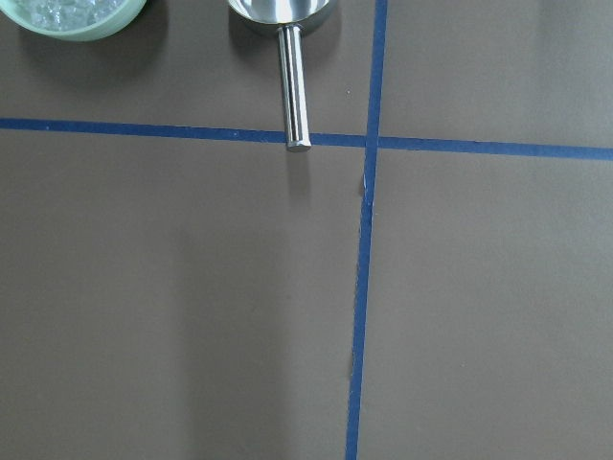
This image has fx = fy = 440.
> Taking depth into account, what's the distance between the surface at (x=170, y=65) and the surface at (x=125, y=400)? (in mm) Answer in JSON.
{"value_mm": 297}
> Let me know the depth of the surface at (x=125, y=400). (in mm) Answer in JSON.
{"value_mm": 392}
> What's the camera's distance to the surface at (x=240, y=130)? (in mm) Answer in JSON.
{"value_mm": 385}
